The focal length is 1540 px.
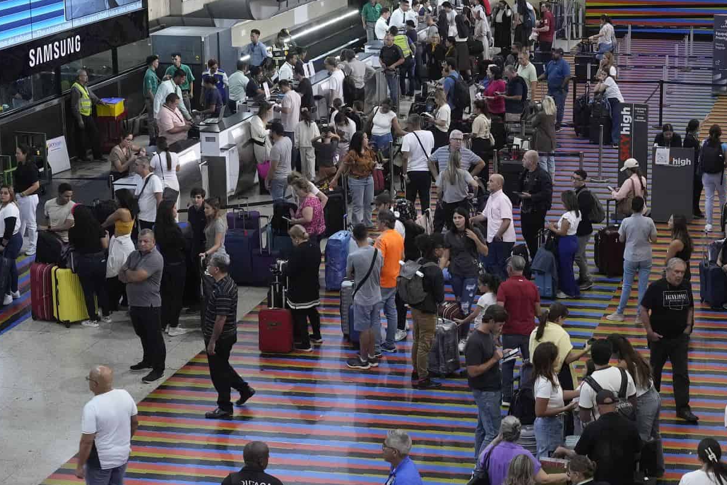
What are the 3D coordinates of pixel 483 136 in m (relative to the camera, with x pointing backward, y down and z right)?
(-19.37, -1.34, 1.51)

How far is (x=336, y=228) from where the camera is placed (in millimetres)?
16685

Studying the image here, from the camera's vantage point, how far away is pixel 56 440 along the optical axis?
12.4 metres

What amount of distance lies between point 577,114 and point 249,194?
6.44 metres

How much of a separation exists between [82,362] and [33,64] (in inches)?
134

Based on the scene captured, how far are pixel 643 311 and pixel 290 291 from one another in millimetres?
3249

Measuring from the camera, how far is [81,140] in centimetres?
2071

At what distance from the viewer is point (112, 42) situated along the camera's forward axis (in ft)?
56.8

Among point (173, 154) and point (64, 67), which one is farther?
point (64, 67)

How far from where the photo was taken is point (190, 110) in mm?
21761

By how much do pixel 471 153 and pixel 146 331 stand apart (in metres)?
4.91

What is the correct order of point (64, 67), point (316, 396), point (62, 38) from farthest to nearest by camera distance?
1. point (64, 67)
2. point (62, 38)
3. point (316, 396)

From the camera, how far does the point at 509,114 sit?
924 inches

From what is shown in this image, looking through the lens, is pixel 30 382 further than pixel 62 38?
No

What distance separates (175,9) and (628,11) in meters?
19.9

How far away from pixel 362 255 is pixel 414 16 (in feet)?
48.3

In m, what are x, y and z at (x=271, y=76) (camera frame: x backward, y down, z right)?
(-22.50, -2.40, -1.31)

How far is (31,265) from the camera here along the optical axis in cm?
1574

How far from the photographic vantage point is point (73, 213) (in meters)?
15.1

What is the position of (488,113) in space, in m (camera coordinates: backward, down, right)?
(-20.73, -1.75, 1.69)

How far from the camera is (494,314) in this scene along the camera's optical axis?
1114 centimetres

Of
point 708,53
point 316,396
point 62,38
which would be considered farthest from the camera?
point 708,53

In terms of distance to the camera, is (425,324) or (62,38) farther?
(62,38)
